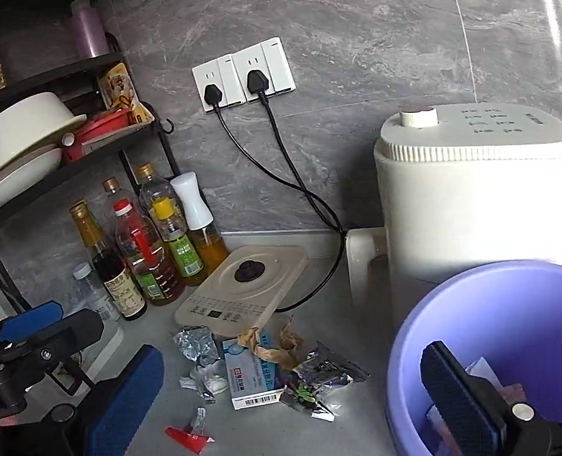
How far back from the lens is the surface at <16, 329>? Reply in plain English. That's 17.7 cm.
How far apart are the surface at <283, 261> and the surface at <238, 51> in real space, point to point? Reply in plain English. They're about 36.8 cm apart.
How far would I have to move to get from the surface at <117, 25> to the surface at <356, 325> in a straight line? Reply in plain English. I'd say 72.2 cm.
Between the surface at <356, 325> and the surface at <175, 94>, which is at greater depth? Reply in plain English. The surface at <175, 94> is deeper.
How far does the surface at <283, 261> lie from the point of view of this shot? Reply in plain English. I'd estimate 57.3 cm.
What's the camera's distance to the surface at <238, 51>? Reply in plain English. Roughly 46.8 cm.
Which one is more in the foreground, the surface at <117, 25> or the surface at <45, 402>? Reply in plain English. The closer one is the surface at <45, 402>.
